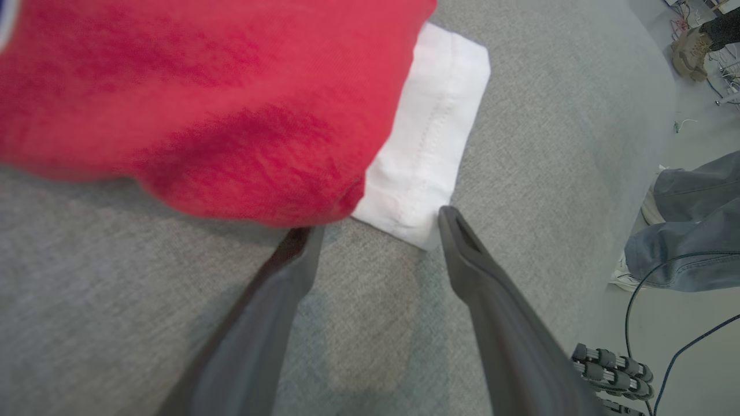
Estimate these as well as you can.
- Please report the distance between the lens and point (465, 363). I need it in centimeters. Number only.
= 10.4
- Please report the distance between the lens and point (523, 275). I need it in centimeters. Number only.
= 12.6
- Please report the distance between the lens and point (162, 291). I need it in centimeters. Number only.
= 7.1
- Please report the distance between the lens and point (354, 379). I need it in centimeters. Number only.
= 8.5
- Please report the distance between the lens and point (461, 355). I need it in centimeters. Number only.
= 10.4
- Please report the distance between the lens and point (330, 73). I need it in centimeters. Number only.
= 6.1
